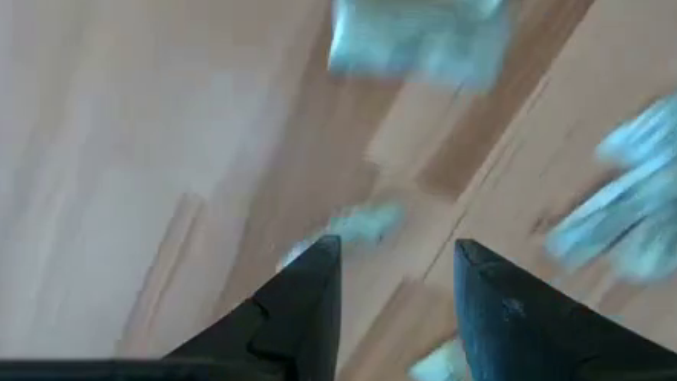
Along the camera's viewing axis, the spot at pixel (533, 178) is 0.20 m out.
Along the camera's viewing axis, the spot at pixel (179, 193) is 0.20 m out.
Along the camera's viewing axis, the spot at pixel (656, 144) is 0.19 m out.
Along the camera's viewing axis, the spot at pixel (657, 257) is 0.21 m out.
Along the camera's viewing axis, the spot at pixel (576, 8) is 0.17 m out.
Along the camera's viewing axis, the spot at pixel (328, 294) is 0.08 m out.
